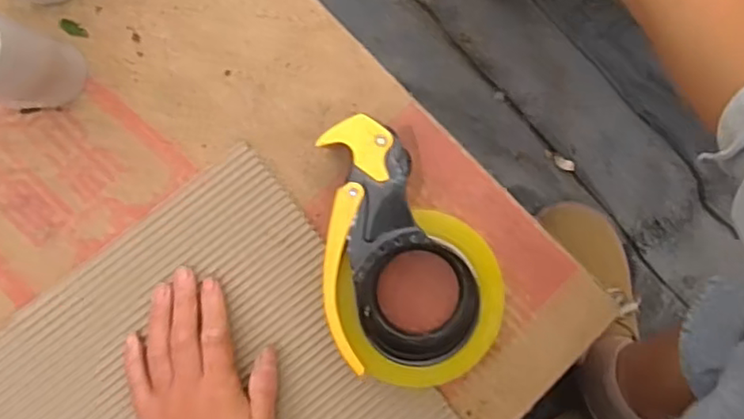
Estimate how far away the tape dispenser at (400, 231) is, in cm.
42.4
